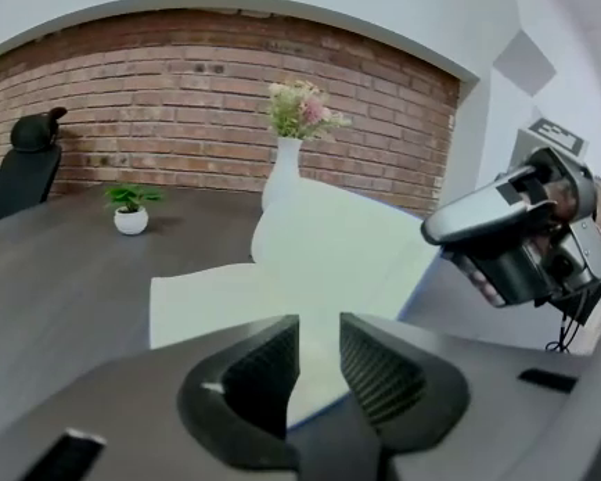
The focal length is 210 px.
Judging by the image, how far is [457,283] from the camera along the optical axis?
0.322 meters

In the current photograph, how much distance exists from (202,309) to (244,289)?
5.5cm

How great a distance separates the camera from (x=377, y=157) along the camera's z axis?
30.85 inches

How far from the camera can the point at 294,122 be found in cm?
38.4

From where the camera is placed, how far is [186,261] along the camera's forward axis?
0.299m

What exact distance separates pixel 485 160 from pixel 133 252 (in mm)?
1158

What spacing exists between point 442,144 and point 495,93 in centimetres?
34.0

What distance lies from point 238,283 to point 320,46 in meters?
0.845

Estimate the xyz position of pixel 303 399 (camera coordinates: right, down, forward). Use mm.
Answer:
(1, 121, 140)

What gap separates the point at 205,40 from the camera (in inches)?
20.34

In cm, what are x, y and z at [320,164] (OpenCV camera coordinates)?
(7.6, -29.5, 76.6)

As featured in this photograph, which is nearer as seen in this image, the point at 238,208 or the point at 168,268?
the point at 168,268

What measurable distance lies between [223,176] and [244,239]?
1.463ft

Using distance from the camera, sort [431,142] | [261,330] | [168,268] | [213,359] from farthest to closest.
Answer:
[431,142]
[168,268]
[261,330]
[213,359]

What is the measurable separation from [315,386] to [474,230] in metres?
0.164

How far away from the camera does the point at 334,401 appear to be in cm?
13.8

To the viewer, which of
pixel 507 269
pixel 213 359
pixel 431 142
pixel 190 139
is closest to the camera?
pixel 213 359

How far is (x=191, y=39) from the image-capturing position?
505 mm

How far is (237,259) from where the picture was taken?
1.070 feet

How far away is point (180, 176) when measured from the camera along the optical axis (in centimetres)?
70.7

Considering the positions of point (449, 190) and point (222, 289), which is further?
point (449, 190)

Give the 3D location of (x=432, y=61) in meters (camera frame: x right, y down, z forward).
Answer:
(0.539, -0.727, 0.573)

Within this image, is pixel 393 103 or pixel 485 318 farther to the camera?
pixel 393 103
